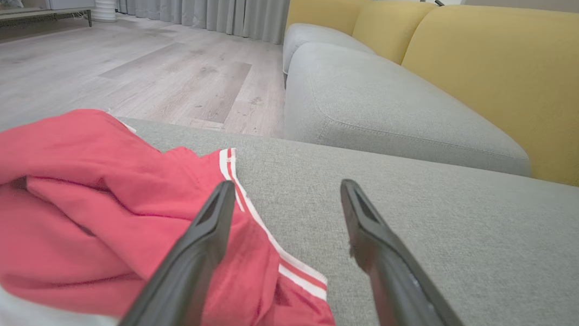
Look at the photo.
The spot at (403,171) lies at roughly 318 mm from the camera.
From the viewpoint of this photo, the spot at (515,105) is 741 mm away.
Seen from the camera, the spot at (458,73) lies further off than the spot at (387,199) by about 752 mm.
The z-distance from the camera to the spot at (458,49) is 1039 mm.
